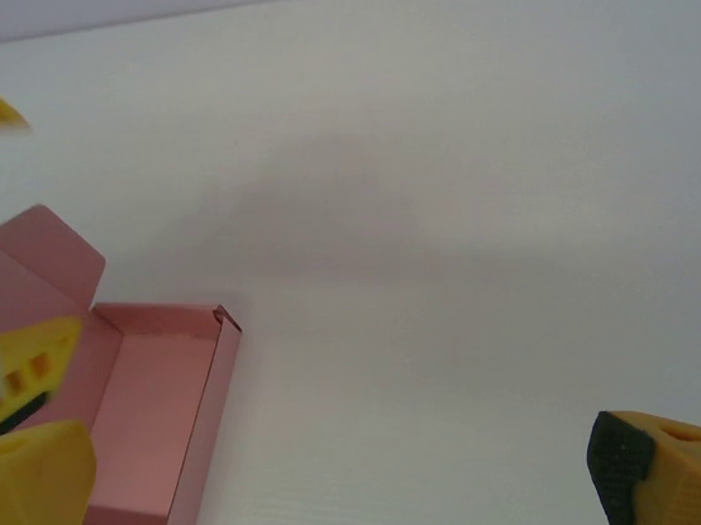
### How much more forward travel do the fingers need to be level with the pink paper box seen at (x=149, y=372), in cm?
21.4

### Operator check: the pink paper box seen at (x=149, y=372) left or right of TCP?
left

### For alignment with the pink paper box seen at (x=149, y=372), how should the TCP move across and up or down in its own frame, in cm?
left 14.0 and down 16.0

